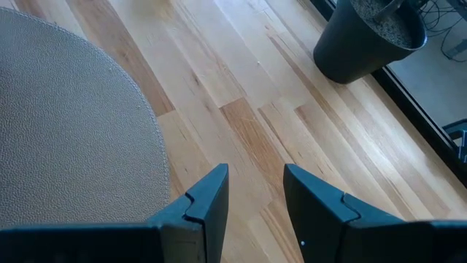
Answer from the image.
Input: Based on the wrist camera image, which vertical direction must the end effector shift to point directly at the plant pot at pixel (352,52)?
Output: up
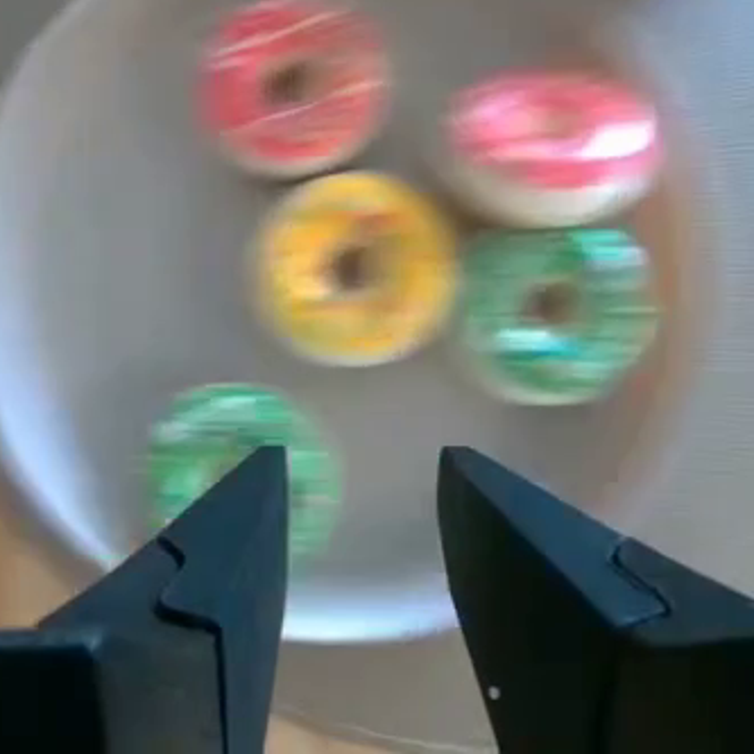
Input: Based on the wrist camera image, which vertical direction must the end effector shift to point directly at the yellow-iced donut at pixel (354,259)?
Output: up
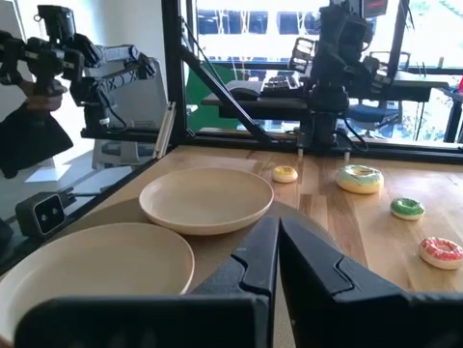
Input: Based on the wrist camera image, which vertical direction must the end effector shift to point directly at the pink mini donut at pixel (442,252)?
Output: down
